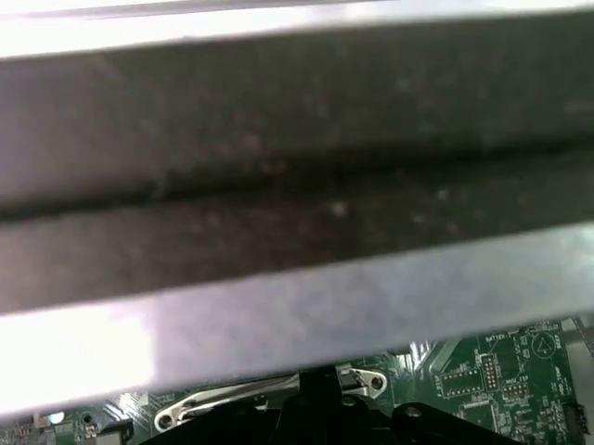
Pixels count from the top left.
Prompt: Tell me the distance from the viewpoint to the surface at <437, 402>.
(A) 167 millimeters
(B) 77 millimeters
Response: (A) 167 millimeters

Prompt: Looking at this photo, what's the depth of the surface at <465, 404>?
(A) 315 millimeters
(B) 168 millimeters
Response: (B) 168 millimeters

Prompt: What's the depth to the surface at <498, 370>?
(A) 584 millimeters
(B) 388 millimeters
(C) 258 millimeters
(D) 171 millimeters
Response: (D) 171 millimeters

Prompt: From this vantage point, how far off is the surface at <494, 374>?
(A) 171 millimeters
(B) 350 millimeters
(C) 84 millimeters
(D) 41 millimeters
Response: (A) 171 millimeters

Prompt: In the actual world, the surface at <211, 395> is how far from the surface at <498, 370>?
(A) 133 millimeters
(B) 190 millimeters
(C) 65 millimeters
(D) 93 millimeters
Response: (A) 133 millimeters

